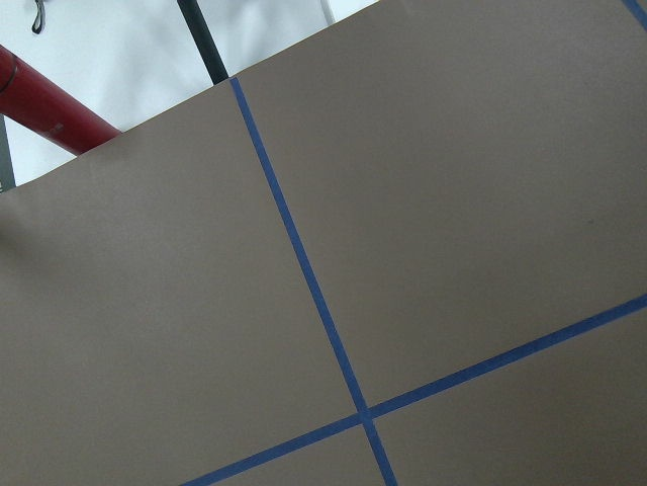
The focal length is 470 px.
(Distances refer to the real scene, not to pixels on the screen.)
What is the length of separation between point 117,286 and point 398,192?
1.054 feet

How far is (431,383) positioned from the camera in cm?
42.5

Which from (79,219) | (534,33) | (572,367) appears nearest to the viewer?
(572,367)

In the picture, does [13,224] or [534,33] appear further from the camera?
[13,224]

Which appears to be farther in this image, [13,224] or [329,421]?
[13,224]

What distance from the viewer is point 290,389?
452 millimetres

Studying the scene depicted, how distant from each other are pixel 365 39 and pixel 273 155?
16.3 centimetres

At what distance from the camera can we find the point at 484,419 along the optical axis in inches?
16.11

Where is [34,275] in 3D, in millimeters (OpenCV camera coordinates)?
(-336, 35, 546)

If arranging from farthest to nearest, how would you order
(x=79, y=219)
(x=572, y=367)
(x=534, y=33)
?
(x=79, y=219)
(x=534, y=33)
(x=572, y=367)

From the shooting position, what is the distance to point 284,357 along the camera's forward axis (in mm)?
460

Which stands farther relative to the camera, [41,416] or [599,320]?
[41,416]

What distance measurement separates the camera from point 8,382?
52.2 centimetres

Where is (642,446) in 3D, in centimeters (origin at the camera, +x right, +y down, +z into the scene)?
(25.9, 16.3, 37.9)

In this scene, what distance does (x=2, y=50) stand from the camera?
484 mm

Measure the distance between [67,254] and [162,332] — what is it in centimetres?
15.8

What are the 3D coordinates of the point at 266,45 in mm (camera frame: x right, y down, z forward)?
(-80, -279, 655)

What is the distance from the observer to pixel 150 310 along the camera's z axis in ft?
1.652

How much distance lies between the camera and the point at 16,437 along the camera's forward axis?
19.85 inches

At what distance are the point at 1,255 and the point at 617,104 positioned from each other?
0.691 metres

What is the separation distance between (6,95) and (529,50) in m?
0.548

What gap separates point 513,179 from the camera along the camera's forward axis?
1.475 feet

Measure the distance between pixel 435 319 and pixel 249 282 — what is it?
0.621 ft
